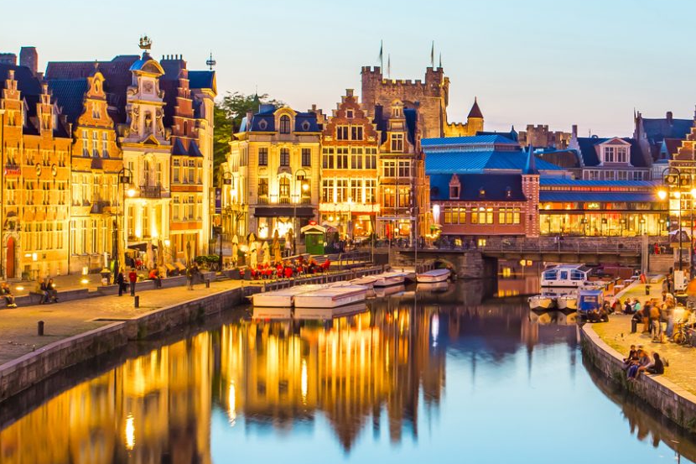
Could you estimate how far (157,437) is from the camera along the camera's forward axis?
39.0 metres

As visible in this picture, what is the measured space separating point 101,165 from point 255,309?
43.2ft

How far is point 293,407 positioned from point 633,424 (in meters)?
11.1

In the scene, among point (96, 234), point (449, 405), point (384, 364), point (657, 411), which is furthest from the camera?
point (96, 234)

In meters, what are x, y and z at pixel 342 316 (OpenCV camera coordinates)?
(-0.23, 4.37, 75.11)

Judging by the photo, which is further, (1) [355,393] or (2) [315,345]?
(2) [315,345]

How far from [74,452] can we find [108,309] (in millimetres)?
24857

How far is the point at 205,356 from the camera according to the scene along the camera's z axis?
185 ft

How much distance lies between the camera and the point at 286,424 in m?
42.5

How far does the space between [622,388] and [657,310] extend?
10.6 meters

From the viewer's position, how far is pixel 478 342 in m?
64.4

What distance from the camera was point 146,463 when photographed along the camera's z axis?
35697 millimetres

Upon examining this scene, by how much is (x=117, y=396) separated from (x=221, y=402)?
316cm

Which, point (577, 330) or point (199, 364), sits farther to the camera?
point (577, 330)

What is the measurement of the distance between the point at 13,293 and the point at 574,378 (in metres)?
25.7

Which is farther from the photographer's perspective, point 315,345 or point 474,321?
point 474,321

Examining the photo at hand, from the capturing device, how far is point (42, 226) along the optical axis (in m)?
74.9

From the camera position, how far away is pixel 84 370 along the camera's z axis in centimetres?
4848

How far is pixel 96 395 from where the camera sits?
147ft

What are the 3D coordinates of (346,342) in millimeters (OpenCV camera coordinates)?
(-9, 4859, 63844)

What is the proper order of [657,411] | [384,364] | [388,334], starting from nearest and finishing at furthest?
[657,411]
[384,364]
[388,334]

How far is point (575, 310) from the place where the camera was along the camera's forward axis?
76390 mm

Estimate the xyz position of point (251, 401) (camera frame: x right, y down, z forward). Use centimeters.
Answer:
(-298, 535, 4643)
